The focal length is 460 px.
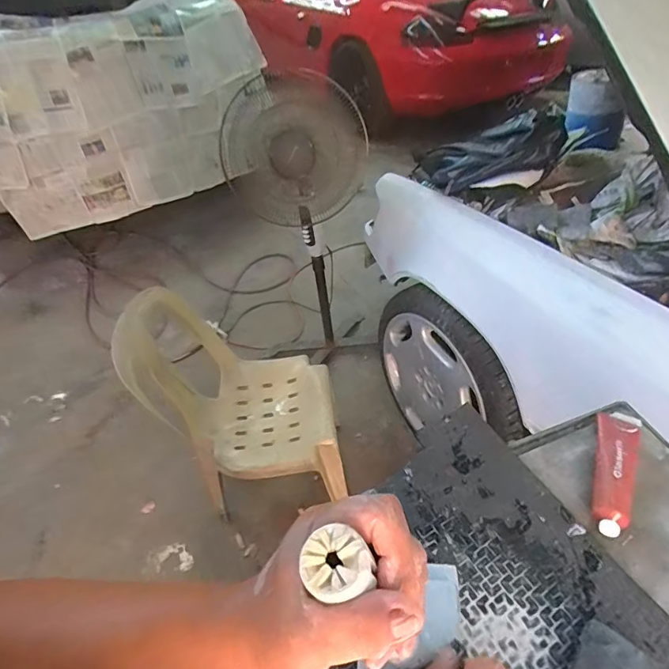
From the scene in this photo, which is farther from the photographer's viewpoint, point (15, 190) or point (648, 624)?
point (15, 190)

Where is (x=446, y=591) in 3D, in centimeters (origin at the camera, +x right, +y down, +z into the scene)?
(9.0, 20.8, 36.8)

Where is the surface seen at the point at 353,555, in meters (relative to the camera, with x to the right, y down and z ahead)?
(0.009, 0.101, 0.208)

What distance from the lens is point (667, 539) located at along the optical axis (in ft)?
1.634

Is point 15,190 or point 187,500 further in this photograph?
point 15,190

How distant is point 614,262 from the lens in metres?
0.988

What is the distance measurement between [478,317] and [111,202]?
6.432ft

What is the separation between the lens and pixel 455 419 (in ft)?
1.973

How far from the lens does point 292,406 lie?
1336mm

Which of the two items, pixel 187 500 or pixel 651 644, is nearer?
pixel 651 644

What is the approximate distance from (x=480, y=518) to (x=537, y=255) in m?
0.733

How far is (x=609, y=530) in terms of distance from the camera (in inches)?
19.53

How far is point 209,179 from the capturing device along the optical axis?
7.600 ft

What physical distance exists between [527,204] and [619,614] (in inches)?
36.19

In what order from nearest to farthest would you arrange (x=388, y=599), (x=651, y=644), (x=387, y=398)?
1. (x=388, y=599)
2. (x=651, y=644)
3. (x=387, y=398)

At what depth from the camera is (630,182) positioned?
1.020 metres

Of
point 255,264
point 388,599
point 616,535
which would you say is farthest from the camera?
point 255,264

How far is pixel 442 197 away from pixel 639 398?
67.7 cm

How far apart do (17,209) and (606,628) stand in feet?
9.292

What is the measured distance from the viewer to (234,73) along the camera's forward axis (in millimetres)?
1980

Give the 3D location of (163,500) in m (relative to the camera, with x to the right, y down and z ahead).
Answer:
(-0.643, 0.622, 1.712)

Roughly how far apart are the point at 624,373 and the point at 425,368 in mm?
603

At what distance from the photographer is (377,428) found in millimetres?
1657
